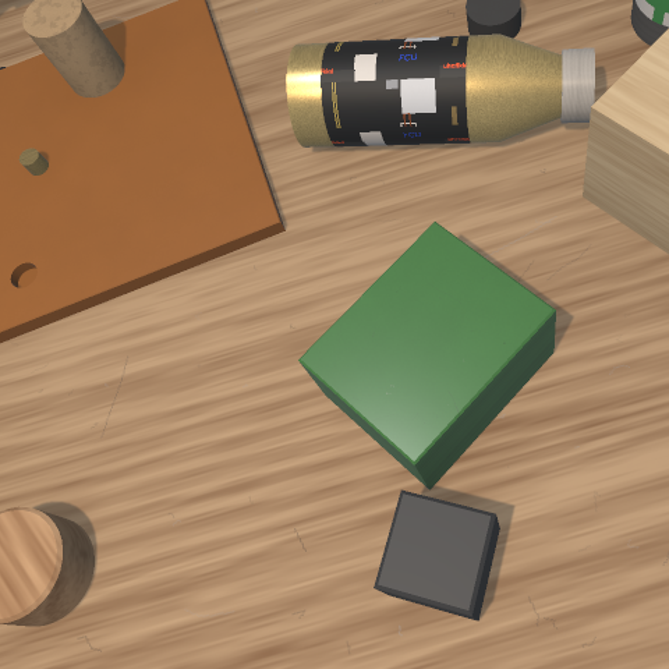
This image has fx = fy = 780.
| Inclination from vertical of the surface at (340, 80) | 65° |
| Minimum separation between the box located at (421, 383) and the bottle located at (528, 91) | 2.2 inches |
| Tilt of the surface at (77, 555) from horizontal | 90° |
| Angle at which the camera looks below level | 63° |
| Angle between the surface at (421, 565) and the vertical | 90° |
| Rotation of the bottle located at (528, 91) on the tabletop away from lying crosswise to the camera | 7° |
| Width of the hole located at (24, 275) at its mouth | 0.5 inches |
